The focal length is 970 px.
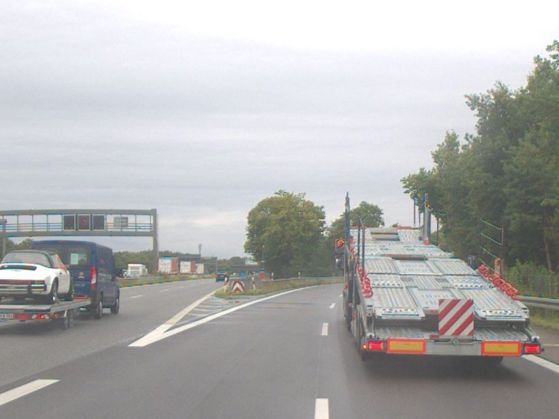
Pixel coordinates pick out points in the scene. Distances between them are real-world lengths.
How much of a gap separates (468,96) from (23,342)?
42.1m

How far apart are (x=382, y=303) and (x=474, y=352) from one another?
143cm

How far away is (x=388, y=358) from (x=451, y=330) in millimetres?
949

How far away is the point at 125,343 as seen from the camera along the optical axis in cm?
2052

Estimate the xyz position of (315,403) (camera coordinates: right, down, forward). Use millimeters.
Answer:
(424, 2215, 11581)

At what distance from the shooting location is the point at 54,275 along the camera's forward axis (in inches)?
937

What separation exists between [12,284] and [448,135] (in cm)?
6008

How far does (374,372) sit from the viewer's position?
14.4 metres

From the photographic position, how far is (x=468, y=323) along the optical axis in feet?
43.1

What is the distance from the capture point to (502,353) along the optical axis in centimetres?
1329

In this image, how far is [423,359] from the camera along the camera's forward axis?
43.8 ft

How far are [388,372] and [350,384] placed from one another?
594 millimetres

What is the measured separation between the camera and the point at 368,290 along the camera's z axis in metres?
15.9

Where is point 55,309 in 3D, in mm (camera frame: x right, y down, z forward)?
(-5155, 2199, 22364)

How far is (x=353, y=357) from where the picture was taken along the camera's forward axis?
13.3 meters

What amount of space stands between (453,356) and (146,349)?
7.38 meters

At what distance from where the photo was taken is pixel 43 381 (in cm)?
1328

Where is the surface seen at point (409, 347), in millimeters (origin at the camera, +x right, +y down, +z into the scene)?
(1795, 1818, 13329)
